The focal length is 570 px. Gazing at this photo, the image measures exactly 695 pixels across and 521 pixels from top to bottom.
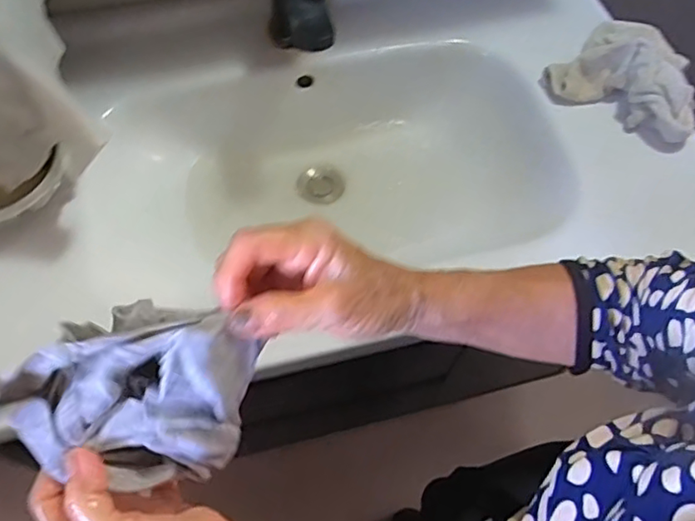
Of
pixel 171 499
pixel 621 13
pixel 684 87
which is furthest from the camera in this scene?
pixel 621 13

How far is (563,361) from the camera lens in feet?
1.316

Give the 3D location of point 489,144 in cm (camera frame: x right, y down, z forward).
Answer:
(17.6, -14.5, 71.3)

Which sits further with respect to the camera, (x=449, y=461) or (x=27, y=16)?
(x=449, y=461)

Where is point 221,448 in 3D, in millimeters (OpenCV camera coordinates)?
(-71, 105, 330)

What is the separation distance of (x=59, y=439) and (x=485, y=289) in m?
0.252

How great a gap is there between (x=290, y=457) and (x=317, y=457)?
54mm

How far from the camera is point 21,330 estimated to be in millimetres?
522

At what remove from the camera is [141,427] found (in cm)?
30.8

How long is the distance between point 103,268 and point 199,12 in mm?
340

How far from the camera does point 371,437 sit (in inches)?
47.75

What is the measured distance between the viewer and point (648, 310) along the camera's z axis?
1.202 feet

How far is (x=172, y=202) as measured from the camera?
65.4cm

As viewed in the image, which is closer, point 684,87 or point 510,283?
point 510,283

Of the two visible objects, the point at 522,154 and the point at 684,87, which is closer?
the point at 684,87

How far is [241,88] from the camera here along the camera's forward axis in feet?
2.187

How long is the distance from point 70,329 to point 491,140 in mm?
553

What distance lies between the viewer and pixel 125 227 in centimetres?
60.5

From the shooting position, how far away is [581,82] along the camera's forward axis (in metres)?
0.665

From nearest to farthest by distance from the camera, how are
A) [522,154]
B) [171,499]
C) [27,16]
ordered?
[171,499] → [27,16] → [522,154]

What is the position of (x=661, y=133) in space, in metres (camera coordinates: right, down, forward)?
(0.340, -0.140, 0.628)

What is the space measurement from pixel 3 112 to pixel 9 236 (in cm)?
14.7
